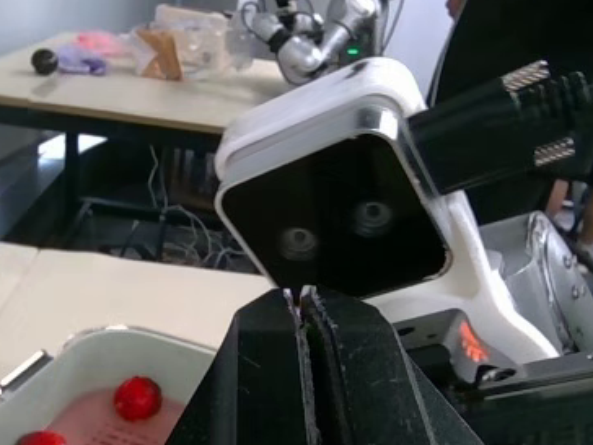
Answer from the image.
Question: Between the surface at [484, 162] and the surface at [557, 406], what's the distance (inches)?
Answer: 2.0 in.

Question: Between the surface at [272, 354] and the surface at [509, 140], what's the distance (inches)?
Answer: 3.0 in.

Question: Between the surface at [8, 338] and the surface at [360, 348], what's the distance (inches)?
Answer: 19.6 in.

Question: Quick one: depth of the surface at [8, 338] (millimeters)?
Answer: 503 mm.

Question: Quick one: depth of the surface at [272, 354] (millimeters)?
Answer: 73 mm.

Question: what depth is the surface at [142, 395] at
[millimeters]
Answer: 394 mm.

